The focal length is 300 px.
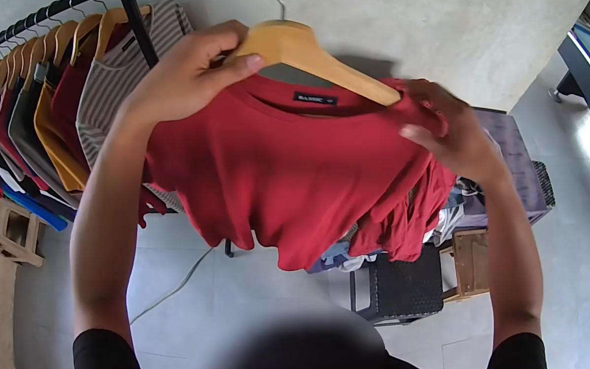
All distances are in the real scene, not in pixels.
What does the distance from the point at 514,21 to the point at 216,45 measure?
3.454 feet

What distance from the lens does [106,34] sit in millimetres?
513

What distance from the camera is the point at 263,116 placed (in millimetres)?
356

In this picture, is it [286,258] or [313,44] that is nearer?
[313,44]

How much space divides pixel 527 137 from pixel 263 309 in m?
2.243

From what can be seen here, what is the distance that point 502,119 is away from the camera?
1108mm

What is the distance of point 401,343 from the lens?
4.319 feet

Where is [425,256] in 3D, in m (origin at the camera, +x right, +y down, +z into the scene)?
(0.487, 0.271, 1.039)

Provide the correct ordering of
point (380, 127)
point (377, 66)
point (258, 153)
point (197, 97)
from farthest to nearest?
point (377, 66) → point (258, 153) → point (380, 127) → point (197, 97)

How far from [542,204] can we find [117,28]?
61.09 inches

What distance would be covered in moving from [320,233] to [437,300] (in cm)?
65.1

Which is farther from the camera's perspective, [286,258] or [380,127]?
[286,258]

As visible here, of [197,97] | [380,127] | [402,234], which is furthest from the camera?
[402,234]

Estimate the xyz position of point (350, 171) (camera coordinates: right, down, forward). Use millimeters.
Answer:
(87, -20, 470)

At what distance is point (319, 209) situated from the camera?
58.7cm

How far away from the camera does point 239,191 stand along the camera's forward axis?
1.776 feet

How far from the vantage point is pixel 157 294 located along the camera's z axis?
136.2cm

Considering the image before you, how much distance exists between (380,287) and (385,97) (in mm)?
883

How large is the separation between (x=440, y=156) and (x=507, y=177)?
0.085m

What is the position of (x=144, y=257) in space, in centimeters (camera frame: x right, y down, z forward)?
(-81.7, 38.6, 145.5)

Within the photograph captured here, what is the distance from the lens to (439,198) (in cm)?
83.6

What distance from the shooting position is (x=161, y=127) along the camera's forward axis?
0.356 m
